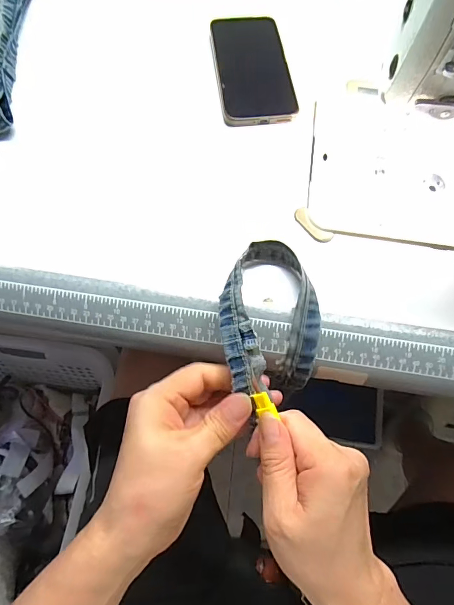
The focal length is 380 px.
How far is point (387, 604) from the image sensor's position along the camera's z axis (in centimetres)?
23.6

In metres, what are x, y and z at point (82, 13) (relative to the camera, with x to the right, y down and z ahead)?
(-0.185, -0.370, 0.488)

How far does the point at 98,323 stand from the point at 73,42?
1.264ft

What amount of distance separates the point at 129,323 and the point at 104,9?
17.98 inches

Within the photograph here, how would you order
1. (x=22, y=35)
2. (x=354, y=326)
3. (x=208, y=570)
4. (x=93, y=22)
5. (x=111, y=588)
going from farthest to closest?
1. (x=93, y=22)
2. (x=22, y=35)
3. (x=208, y=570)
4. (x=354, y=326)
5. (x=111, y=588)

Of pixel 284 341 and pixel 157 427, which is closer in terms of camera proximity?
pixel 157 427

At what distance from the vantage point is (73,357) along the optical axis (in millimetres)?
817

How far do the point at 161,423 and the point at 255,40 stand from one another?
0.421 meters

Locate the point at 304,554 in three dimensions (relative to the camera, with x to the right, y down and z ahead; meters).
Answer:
(0.046, 0.149, 0.226)

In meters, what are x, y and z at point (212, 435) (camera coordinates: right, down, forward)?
(-0.009, 0.086, 0.248)

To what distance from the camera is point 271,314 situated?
29.6 cm

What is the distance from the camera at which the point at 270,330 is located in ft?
0.971

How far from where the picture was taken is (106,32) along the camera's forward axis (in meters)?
0.492

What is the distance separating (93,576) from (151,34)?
1.947 feet

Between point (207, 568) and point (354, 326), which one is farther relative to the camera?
point (207, 568)

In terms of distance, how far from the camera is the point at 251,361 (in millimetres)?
264

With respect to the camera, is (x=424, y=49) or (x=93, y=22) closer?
(x=424, y=49)

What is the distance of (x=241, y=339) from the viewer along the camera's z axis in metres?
0.264

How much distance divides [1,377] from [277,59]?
896 mm

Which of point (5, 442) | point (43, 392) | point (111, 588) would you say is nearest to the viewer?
point (111, 588)

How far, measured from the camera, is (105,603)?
225 mm

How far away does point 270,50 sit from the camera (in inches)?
16.61

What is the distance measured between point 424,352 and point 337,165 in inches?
7.47
